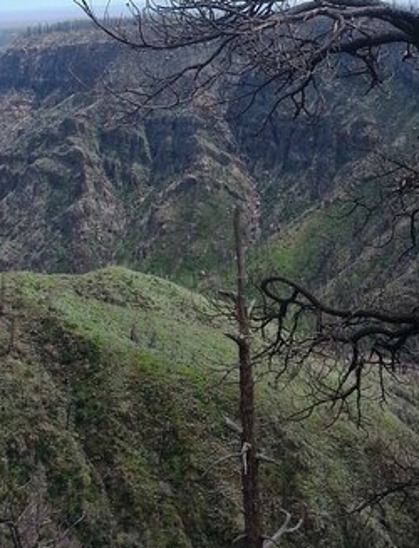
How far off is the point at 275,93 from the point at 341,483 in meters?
24.1

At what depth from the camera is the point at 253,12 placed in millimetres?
3826

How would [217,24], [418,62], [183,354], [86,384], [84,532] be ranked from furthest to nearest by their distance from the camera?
[183,354] → [86,384] → [84,532] → [418,62] → [217,24]

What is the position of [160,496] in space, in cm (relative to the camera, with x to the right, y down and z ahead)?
(-139, 604, 2448)

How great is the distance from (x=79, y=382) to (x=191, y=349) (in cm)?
686

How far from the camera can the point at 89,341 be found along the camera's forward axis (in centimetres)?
2822

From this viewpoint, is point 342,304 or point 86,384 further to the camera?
point 86,384

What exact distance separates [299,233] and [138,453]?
54.5 meters

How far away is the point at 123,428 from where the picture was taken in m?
25.9

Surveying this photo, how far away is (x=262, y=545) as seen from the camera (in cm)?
761

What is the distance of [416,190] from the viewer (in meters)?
4.24

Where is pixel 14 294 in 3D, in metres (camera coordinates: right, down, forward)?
(-6.92, 0.65, 29.81)

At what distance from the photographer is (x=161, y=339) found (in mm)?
32583

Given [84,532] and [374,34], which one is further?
[84,532]

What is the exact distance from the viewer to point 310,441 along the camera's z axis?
2825 cm

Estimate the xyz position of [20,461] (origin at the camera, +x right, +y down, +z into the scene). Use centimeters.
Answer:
(-505, 489, 2326)

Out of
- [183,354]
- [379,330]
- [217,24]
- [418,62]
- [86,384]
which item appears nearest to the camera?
[217,24]

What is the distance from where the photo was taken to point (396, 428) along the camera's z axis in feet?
109

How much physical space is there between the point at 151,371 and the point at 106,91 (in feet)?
78.1

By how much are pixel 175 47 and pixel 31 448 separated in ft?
70.2

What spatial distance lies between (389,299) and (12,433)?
20220 mm

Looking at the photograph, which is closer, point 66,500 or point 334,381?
point 66,500

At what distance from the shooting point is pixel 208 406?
27440mm
